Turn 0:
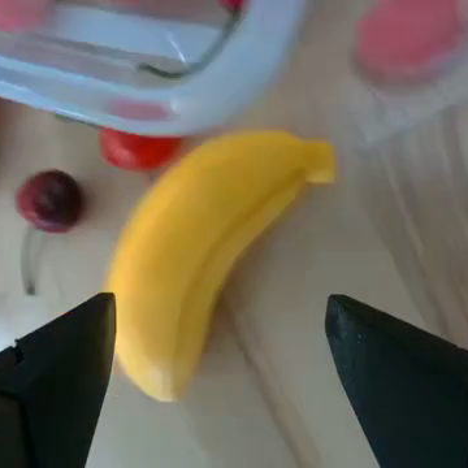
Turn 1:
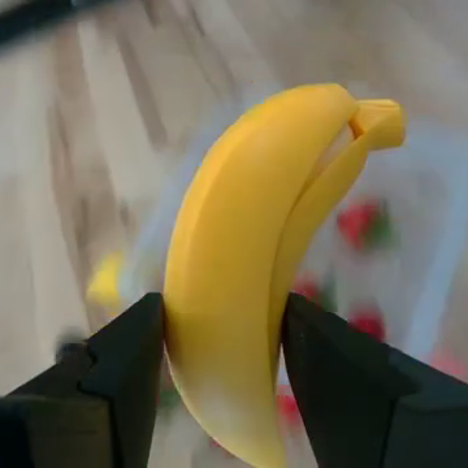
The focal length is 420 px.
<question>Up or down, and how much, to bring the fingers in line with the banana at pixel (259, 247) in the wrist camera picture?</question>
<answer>up 0.9 inches</answer>
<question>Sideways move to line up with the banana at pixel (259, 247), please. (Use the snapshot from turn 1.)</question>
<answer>right 0.2 inches</answer>
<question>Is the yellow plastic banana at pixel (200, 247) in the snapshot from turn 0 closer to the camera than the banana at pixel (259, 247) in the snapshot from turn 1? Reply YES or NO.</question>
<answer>NO</answer>
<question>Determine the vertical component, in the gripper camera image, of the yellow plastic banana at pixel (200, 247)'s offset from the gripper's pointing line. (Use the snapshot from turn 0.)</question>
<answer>up 0.5 inches</answer>
